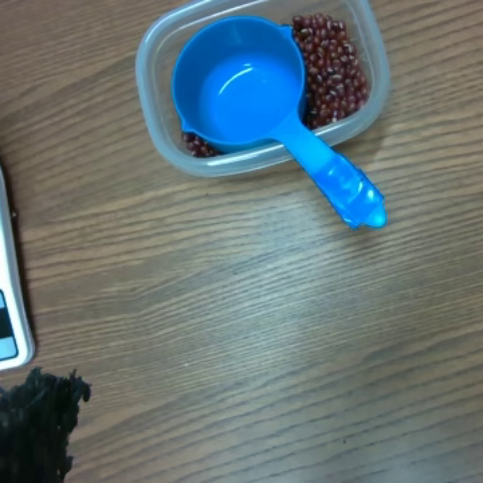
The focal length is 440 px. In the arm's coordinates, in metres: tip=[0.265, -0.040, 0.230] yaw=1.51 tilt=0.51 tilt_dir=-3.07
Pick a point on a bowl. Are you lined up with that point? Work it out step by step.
Bowl: pixel (181, 22)
Going straight down, the gripper lands at: (314, 309)
Gap right in the image ≈ -0.087 m
Gap up in the image ≈ 0.194 m
Image right, in the arm's axes = (cos(yaw), sin(yaw)) = (cos(1.51), sin(1.51)) = (0.061, 0.998)
Image up, in the arm's axes = (-sin(yaw), cos(yaw)) = (-0.998, 0.061)
Move = gap right * image right + gap up * image up = -0.087 * (0.061, 0.998) + 0.194 * (-0.998, 0.061) = (-0.199, -0.075) m
Target = tip + move = (0.265, -0.040) + (-0.199, -0.075) = (0.066, -0.115) m
Distance to move = sqrt((-0.199)^2 + (-0.075)^2) = 0.213 m
Lined up (within 0.02 m)? 0.213 >= 0.02, so no
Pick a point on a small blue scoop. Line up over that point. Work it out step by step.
Small blue scoop: pixel (238, 82)
Going straight down, the gripper lands at: (314, 309)
Gap right in the image ≈ -0.055 m
Gap up in the image ≈ 0.168 m
Image right, in the arm's axes = (cos(yaw), sin(yaw)) = (cos(1.51), sin(1.51)) = (0.061, 0.998)
Image up, in the arm's axes = (-sin(yaw), cos(yaw)) = (-0.998, 0.061)
Move = gap right * image right + gap up * image up = -0.055 * (0.061, 0.998) + 0.168 * (-0.998, 0.061) = (-0.171, -0.045) m
Target = tip + move = (0.265, -0.040) + (-0.171, -0.045) = (0.094, -0.085) m
Distance to move = sqrt((-0.171)^2 + (-0.045)^2) = 0.177 m
Already lined up (within 0.02 m)? 0.177 >= 0.02, so no
